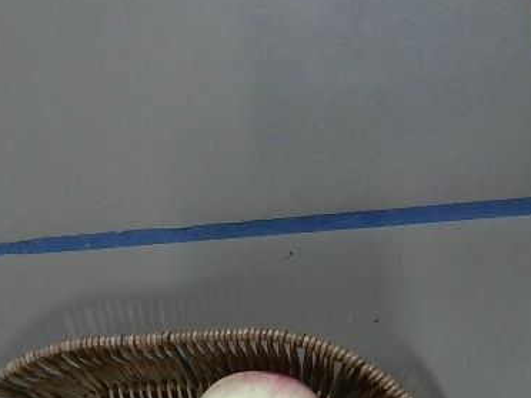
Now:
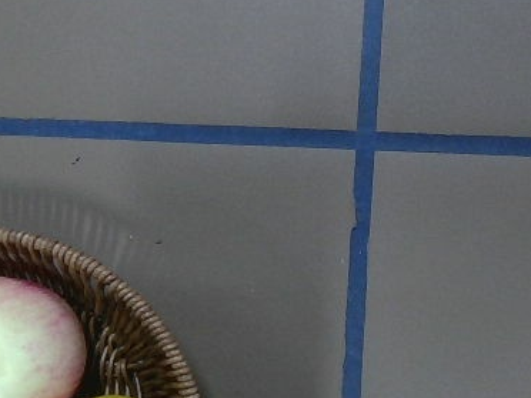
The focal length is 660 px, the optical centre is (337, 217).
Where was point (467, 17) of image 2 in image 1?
out of view
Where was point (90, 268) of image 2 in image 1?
[340, 355]
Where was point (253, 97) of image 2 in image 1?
[449, 177]
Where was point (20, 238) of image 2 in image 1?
[271, 335]
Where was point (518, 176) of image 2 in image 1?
out of view
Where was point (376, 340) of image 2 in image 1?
out of view
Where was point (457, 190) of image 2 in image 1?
out of view
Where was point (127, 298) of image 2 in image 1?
[379, 379]
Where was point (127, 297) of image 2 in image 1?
[378, 378]
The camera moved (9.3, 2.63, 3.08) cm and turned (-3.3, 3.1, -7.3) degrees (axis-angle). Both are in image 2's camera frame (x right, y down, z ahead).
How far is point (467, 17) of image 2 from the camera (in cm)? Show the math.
In image 1: out of view, so can't triangulate
Depth ≈ 34.2 cm
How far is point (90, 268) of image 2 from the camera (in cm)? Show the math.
In image 1: (340, 355)
Lens distortion: small
With the camera's turn undone = (340, 355) rotated by (3.3, -3.1, 7.3) degrees = (289, 313)
Parallax in x = 289 − 90 = 199 px
Pixels from centre = 289 − 337 = -48 px
Depth = (focal length × move right − pixels from centre × move ahead) ÷ parallax = (660 × 9.3 − (-48) × 3.08) ÷ 199 = (6138 − (-147.84)) ÷ 199 = 6285.84 ÷ 199 = 31.6 cm
